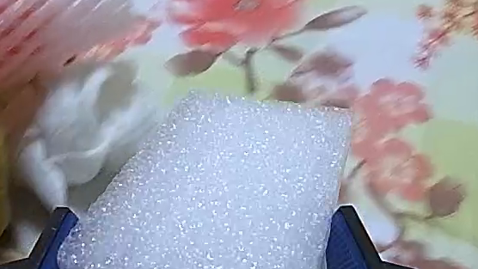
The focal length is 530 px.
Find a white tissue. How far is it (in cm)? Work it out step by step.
Location: (98, 113)
Endpoints: (28, 186), (136, 73)
Size in the image = √((136 − 28)² + (186 − 73)²) = 156 px
True size ≈ 5.9 cm
Depth = focal length × true size / size in the image = 530 × 5.9 / 156 = 20.0 cm
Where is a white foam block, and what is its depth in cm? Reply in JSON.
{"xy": [193, 265], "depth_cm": 10.1}
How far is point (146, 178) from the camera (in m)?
0.125
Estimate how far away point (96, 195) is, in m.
0.191
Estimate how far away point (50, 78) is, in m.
0.185
